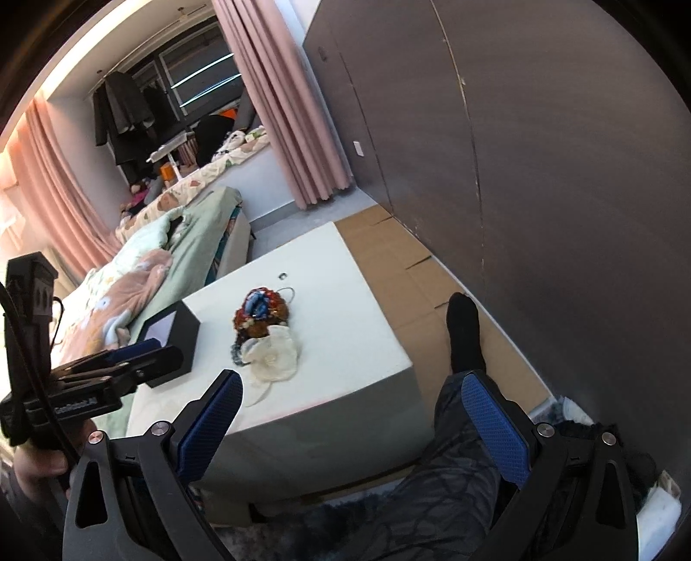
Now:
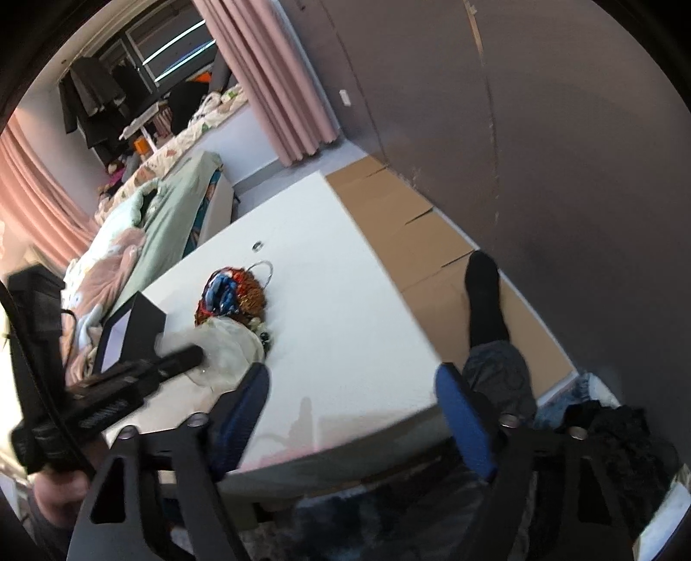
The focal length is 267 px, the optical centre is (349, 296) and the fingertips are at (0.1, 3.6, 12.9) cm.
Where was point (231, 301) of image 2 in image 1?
[264, 311]
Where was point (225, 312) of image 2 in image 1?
[259, 318]
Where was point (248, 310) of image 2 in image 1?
[277, 318]
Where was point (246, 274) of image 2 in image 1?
[275, 294]
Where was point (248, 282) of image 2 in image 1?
[277, 299]
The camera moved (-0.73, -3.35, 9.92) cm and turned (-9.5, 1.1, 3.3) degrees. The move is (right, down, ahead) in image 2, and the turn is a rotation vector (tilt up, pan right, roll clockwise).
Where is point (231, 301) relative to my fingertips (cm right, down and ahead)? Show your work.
In image 1: (264, 311)
Lens distortion: small
Corrected for the turn = (264, 311) rotated by (9.5, -1.1, -3.3) degrees = (258, 272)
Shift in y = 272 - 301 = -29 px
Pixels from centre = 272 - 296 = -24 px
Depth = (focal length × move down - pixels from centre × move ahead) / shift = (267 × (-3.35) - (-24) × 9.92) / (-29) = (-894.45 - (-238.08)) / (-29) = -656.37 / (-29) = 22.6 cm
Right of the camera ≈ -10.8 cm
Down from the camera ≈ 0.5 cm
From the fingertips = (right, down, depth) - fingertips = (-10.8, 0.5, 22.6) - (0.1, 3.6, 12.9) = (-10.9, -3.1, 9.7) cm
Would the fingertips close on that exact spot? no
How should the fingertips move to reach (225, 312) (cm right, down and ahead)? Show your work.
In image 1: (259, 318)
Lens distortion: small
Corrected for the turn = (259, 318) rotated by (9.5, -1.1, -3.3) degrees = (254, 279)
Shift in y = 279 - 312 = -33 px
Pixels from centre = 279 - 296 = -17 px
Depth = (focal length × move down - pixels from centre × move ahead) / shift = (267 × (-3.35) - (-17) × 9.92) / (-33) = (-894.45 - (-168.64)) / (-33) = -725.81 / (-33) = 22.0 cm
Right of the camera ≈ -11.1 cm
Down from the camera ≈ 1.4 cm
From the fingertips = (right, down, depth) - fingertips = (-11.1, 1.4, 22.0) - (0.1, 3.6, 12.9) = (-11.2, -2.2, 9.1) cm
Would the fingertips close on that exact spot? no
